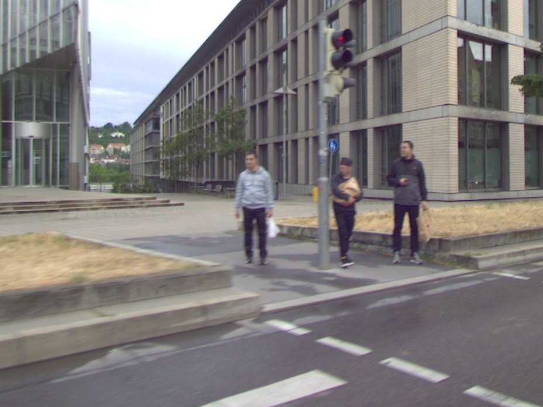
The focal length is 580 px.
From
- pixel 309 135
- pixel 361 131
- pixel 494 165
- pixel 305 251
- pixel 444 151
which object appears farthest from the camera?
pixel 309 135

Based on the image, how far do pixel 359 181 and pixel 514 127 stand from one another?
2144 centimetres

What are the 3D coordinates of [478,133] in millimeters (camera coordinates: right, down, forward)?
(11073, -3582, 30387)

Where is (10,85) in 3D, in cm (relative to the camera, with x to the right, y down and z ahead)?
(-1515, -660, 3385)

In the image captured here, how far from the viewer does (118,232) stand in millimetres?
12744

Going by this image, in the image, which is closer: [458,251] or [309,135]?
[458,251]

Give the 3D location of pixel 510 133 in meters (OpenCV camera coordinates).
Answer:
(11.36, -3.20, 26.90)

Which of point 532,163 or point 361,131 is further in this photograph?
point 361,131

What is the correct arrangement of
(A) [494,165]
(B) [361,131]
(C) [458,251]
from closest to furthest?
(C) [458,251], (A) [494,165], (B) [361,131]

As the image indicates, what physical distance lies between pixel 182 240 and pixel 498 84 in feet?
78.5

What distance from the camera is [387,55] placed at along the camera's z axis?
29530 millimetres

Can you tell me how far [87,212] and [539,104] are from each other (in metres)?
23.1

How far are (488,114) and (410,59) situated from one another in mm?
4298

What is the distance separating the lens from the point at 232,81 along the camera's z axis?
61.5m

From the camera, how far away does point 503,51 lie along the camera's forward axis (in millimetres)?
26968

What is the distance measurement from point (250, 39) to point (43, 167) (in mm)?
25675

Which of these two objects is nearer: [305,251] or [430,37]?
[305,251]

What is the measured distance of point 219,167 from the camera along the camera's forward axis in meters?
69.2

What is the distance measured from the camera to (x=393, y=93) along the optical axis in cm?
3246

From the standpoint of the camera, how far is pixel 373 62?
99.3 feet

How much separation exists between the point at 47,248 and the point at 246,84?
49.0m

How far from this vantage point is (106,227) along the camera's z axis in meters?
13.8

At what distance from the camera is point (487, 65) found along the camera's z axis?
2607cm
